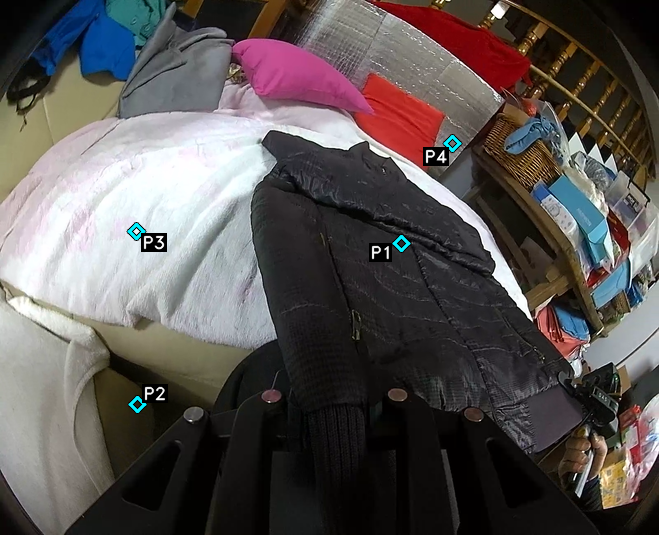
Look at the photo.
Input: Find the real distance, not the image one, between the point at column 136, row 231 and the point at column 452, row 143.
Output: ~131.7 cm
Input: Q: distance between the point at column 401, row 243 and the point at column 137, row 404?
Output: ~37.8 cm
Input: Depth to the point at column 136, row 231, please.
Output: ~20.6 cm
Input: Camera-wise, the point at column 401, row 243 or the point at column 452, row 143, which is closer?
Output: the point at column 401, row 243
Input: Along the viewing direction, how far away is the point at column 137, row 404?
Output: ~17.8 cm
